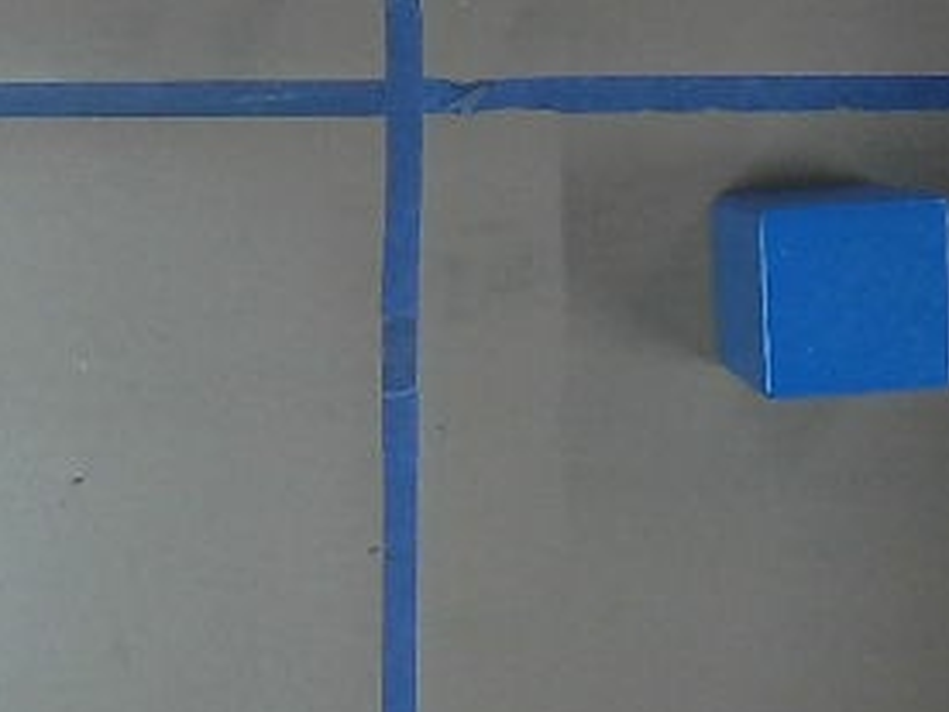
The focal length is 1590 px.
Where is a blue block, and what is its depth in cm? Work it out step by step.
Location: (837, 276)
Endpoints: (832, 191), (839, 394)
Apparent size = sqrt((839 - 832)**2 + (394 - 191)**2) = 203 px
Real size ~ 5.2 cm
Distance = focal length * real size / apparent size = 1590 * 5.2 / 203 = 40.7 cm
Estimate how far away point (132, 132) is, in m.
0.447
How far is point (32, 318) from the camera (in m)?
0.454
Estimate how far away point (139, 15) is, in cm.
44.2
